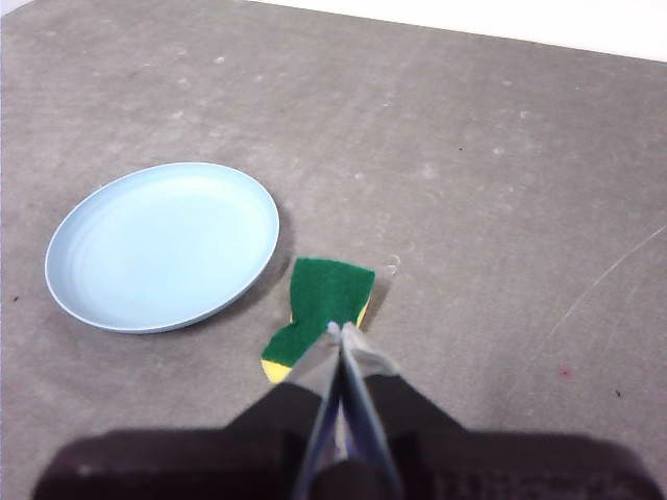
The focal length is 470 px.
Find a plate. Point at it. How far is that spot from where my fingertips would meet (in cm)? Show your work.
Where the fingertips would meet: pixel (341, 339), depth ≈ 13.4 cm
Plate: pixel (172, 240), depth ≈ 43.8 cm
Forward = object depth − fingertip depth = 43.8 − 13.4 = 30.4 cm
Right of the fingertips ≈ -15.7 cm
Down from the fingertips ≈ -3.4 cm
Total distance = √(forward² + right² + down²) = √(30.4² + (-15.7)² + (-3.4)²) = 34.4 cm
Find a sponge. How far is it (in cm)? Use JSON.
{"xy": [329, 291], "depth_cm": 36.1}
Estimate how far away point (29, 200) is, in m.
0.49
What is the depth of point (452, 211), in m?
0.46
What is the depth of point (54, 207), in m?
0.48
